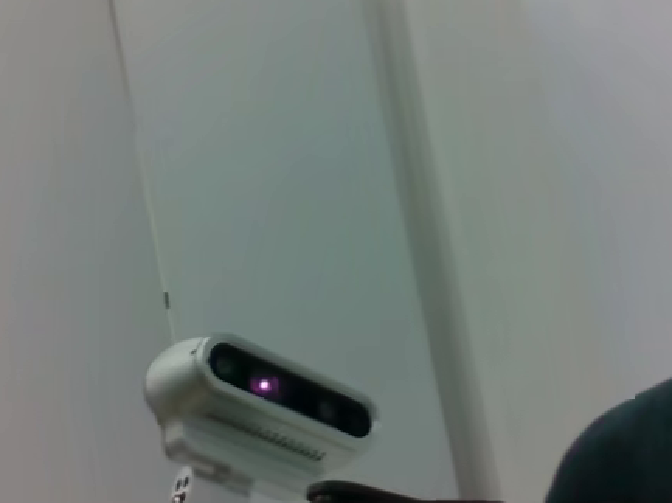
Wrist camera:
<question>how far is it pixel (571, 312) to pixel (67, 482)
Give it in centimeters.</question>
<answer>77.4</answer>
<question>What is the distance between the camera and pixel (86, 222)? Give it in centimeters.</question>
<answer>138.2</answer>
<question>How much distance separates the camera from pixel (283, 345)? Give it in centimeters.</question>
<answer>136.7</answer>
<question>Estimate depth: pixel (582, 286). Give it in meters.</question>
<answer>0.946</answer>
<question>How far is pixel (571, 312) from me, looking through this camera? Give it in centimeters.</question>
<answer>98.0</answer>
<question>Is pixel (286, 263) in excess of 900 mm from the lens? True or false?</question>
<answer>true</answer>
